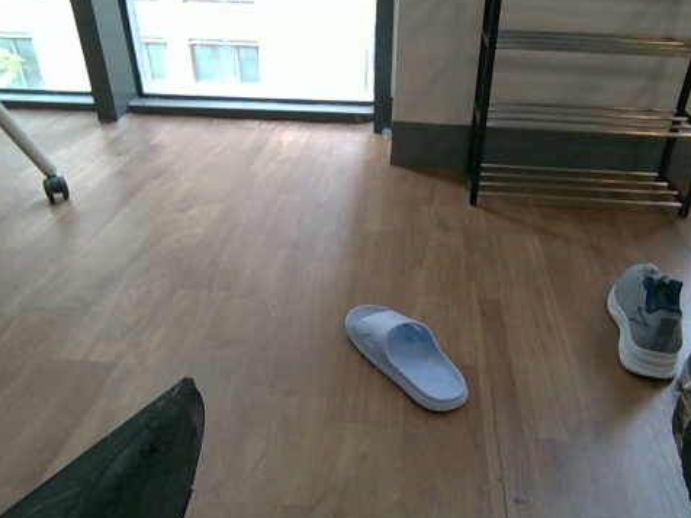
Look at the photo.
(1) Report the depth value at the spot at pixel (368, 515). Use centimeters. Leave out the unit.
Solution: 64
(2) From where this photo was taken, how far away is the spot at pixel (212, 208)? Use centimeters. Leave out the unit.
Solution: 132
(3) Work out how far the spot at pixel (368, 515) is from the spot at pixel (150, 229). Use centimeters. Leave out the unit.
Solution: 81
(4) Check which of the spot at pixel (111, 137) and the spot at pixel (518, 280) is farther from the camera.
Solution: spot at pixel (111, 137)
